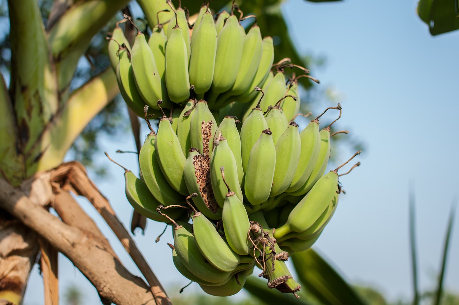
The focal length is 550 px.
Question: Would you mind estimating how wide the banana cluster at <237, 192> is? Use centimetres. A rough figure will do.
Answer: About 26 cm

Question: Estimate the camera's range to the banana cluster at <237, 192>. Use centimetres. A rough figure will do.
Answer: About 64 cm

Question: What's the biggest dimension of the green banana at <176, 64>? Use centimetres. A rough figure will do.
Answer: About 13 cm

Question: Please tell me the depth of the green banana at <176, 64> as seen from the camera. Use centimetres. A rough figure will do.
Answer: About 73 cm

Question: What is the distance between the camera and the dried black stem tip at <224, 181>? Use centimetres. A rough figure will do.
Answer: About 61 cm

